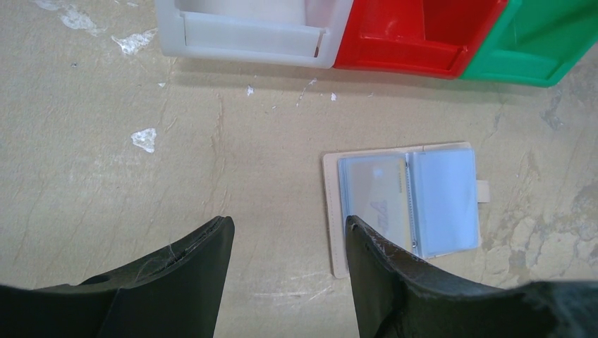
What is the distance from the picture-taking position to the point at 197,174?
0.222 metres

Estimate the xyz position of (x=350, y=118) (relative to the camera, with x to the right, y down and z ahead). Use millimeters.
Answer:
(40, -46, 263)

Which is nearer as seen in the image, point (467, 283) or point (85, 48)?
point (467, 283)

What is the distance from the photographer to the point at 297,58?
218 millimetres

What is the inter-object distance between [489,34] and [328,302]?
25.1 cm

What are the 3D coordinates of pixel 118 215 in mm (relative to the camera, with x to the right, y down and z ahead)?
(-126, 30, 205)

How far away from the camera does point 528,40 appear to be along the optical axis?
313 mm

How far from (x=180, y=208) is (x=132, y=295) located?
16.5 centimetres

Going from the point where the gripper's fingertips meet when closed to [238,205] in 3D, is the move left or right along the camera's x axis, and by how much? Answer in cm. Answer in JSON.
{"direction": "left", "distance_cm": 4.2}

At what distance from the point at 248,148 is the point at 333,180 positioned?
0.074 m

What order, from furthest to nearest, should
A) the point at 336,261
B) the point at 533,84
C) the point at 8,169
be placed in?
the point at 533,84 > the point at 336,261 > the point at 8,169

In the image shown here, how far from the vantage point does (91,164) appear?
0.202m

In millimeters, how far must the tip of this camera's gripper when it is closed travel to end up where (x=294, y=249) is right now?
101

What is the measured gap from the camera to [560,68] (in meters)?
0.285

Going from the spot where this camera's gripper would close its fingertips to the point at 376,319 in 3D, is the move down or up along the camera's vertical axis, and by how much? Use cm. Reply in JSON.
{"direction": "down", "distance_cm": 1.9}

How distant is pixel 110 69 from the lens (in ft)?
0.682

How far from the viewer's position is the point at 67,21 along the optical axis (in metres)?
0.201

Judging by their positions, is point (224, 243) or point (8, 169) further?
point (8, 169)

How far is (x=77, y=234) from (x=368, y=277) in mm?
196

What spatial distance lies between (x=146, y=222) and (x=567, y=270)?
0.433m

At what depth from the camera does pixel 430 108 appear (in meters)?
0.290

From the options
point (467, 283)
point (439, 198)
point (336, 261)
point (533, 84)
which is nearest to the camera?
point (467, 283)

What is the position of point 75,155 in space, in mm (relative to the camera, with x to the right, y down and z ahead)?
(-152, -11, 199)

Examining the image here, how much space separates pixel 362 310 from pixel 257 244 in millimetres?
136

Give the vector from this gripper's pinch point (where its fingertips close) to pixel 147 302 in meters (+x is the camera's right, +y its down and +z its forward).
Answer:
(-0.027, 0.004, -0.082)

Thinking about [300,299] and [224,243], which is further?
[300,299]

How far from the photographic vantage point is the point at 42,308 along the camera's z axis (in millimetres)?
43
